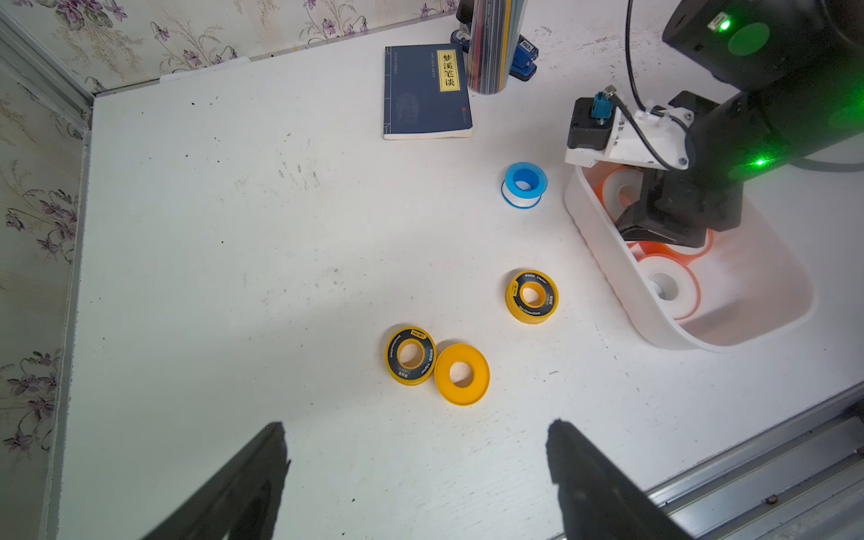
Input: Out of reach or not: with a 10 in straight-line reach from the fingertips, is the storage box located at <607, 262> out of reach?
Output: Yes.
Input: The plain yellow roll located at <461, 374> must be brought in line with the gripper. Does it move left or right in the image?
Output: Left.
Input: left or right: which way does the storage box located at <607, 262> go to reach the black-centred roll located at <411, 355>?
Output: Left.
Input: When the plain yellow roll located at <461, 374> is moved to the storage box located at <607, 262>, is the motion up or down in the image?
Output: Up.
